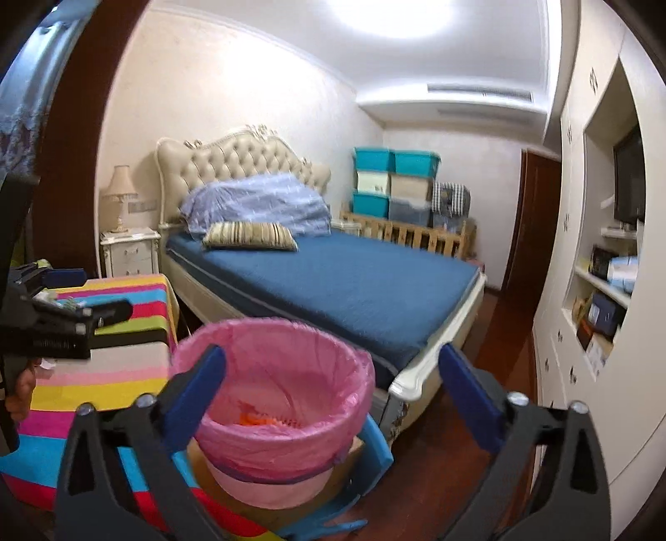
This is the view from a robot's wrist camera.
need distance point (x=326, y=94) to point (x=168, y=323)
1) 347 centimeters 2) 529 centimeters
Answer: 1
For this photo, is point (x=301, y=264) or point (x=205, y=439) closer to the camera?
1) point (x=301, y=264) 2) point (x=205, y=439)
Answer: 2
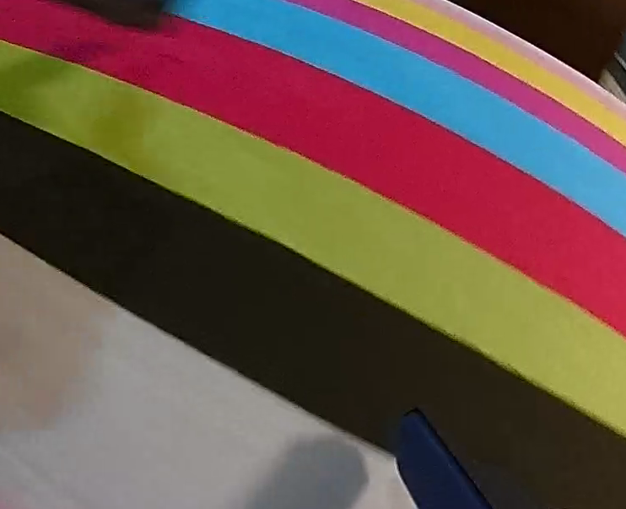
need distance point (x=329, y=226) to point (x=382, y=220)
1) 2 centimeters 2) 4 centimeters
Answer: 1
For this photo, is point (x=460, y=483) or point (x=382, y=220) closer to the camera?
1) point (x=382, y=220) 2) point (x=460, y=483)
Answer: 2
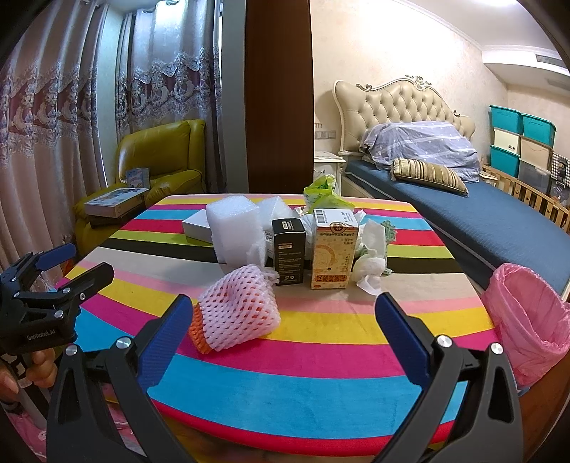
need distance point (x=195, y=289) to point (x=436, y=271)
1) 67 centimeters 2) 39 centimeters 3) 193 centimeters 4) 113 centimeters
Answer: 2
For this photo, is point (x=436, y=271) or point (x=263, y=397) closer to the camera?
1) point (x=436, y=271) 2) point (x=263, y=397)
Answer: 2
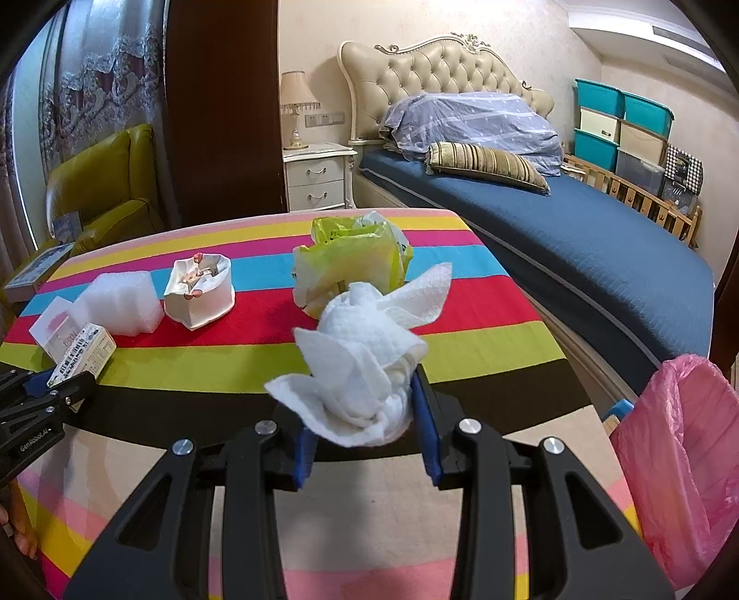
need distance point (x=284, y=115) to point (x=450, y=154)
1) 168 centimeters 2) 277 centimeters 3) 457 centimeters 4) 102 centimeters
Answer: 4
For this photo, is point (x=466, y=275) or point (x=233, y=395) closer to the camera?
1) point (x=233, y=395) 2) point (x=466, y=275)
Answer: 1
